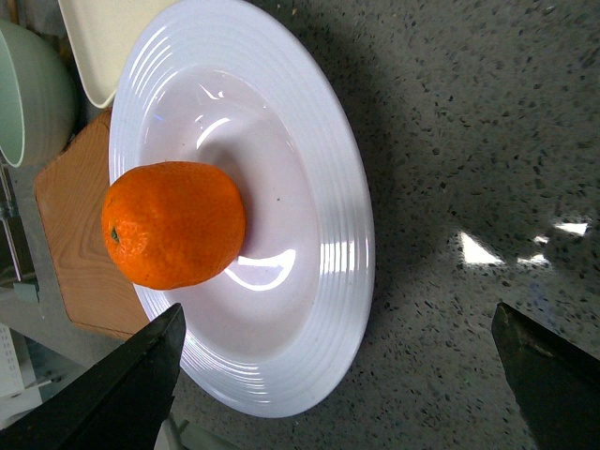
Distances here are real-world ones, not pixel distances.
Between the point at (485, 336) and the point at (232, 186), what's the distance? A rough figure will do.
Close to 14 centimetres.
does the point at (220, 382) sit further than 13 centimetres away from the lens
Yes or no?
Yes
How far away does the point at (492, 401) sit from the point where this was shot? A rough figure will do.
15 centimetres from the camera.
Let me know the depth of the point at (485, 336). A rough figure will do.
Maybe 15 centimetres.
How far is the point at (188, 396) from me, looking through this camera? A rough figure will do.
The point at (188, 396) sits about 33 centimetres away.
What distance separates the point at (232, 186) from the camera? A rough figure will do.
Depth: 21 centimetres.
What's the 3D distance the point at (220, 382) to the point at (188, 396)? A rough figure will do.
Straight line: 13 centimetres.
